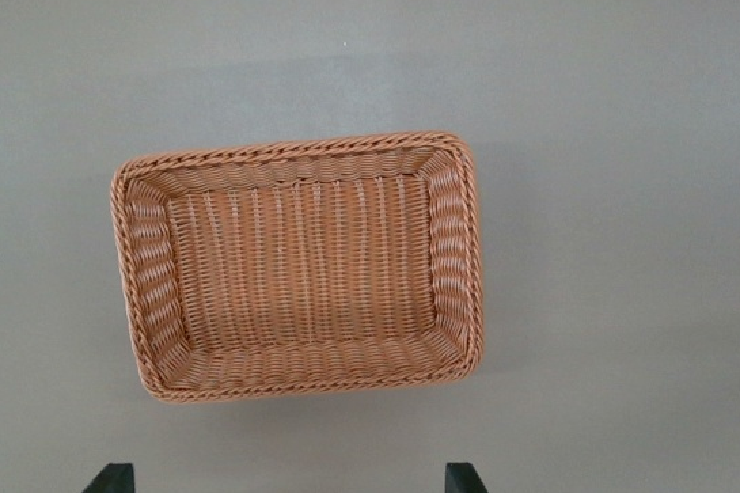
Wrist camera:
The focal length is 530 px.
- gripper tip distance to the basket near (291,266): 40.0cm
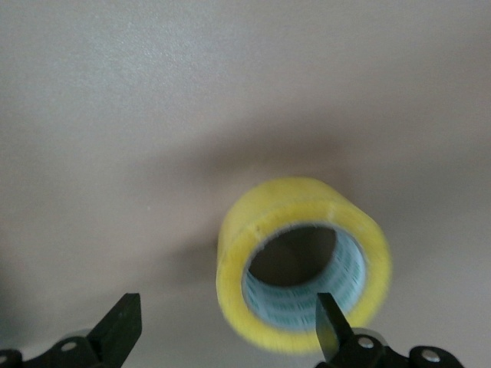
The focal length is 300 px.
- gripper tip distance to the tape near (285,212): 5.8cm
